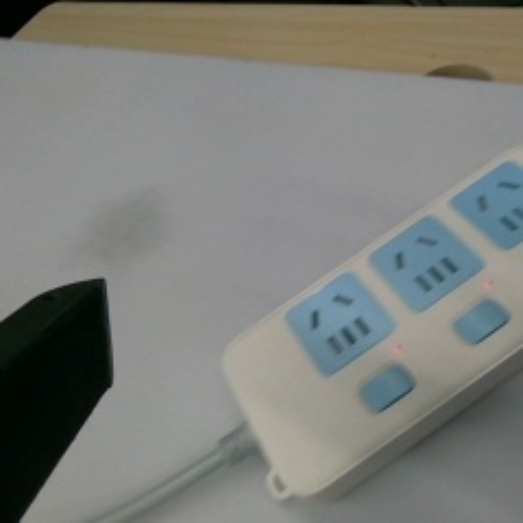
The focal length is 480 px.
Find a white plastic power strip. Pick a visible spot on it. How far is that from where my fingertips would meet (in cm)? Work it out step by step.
Where the fingertips would meet: at (320, 288), depth ≈ 11.2 cm
White plastic power strip: at (447, 321), depth ≈ 17.3 cm
Ahead = object depth - fingertip depth = 17.3 - 11.2 = 6.1 cm
Right of the fingertips ≈ 5.2 cm
Down from the fingertips ≈ 1.6 cm
Distance = √(ahead² + right² + down²) = √(6.1² + 5.2² + 1.6²) = 8.2 cm
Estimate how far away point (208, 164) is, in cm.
30.6
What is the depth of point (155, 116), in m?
0.354
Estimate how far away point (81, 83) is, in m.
0.419
